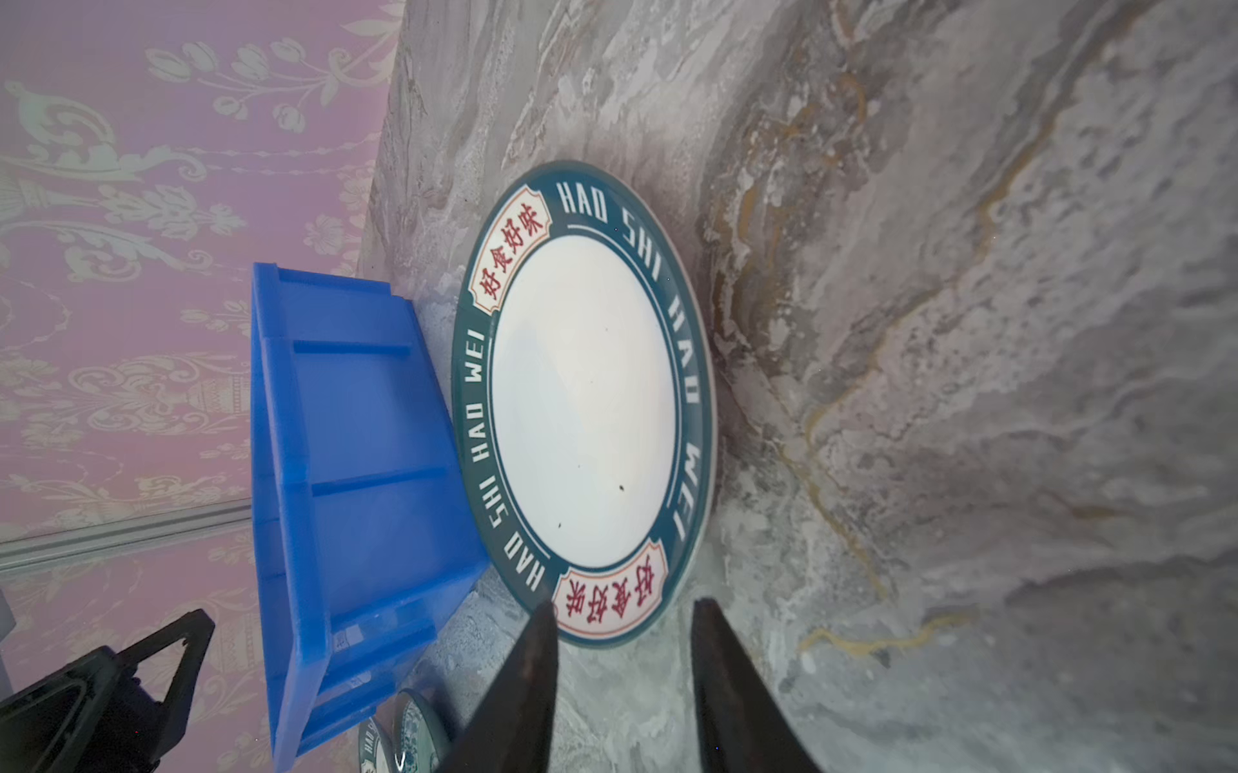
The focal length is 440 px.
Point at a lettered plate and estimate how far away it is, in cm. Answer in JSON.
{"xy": [589, 402], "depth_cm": 18.3}
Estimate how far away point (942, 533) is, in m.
0.097
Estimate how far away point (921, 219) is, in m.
0.098
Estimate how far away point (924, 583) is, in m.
0.100
